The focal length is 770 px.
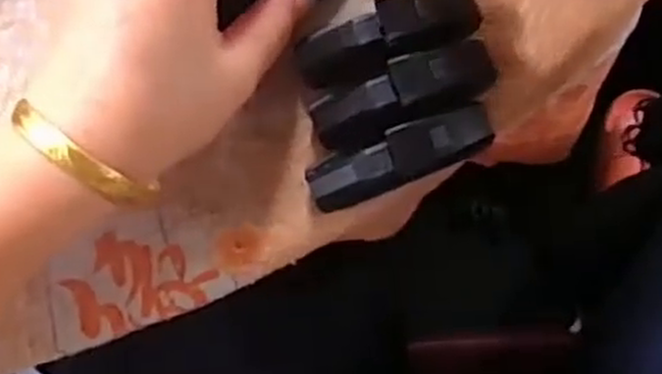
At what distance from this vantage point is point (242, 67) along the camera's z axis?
27.2 cm

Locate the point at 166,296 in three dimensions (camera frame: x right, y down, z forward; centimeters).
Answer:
(-6.4, 4.3, 30.4)

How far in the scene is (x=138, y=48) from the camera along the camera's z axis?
0.25 meters

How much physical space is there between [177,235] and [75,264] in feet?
0.13

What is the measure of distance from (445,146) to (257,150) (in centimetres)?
7.5

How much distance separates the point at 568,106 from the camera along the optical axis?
0.38 meters

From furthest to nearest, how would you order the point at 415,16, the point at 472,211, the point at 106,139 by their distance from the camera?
the point at 472,211 → the point at 415,16 → the point at 106,139

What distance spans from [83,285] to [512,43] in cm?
19.5

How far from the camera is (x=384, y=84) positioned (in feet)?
0.95

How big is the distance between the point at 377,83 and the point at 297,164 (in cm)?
4.6

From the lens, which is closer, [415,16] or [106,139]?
[106,139]

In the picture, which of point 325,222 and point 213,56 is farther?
point 325,222

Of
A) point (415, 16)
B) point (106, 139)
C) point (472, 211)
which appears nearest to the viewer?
point (106, 139)

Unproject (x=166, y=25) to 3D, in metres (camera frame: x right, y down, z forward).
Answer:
(-0.052, -0.051, 0.246)

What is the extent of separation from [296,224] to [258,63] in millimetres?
66

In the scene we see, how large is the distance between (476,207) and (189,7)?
0.80 meters

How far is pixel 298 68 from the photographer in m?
0.31

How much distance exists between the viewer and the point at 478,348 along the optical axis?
628 mm

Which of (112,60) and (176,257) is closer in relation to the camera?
(112,60)

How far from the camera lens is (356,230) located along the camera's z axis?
31.1cm

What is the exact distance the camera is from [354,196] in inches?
11.57

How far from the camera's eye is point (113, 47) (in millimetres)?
249

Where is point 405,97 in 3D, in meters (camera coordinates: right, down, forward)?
(0.028, -0.033, 0.288)
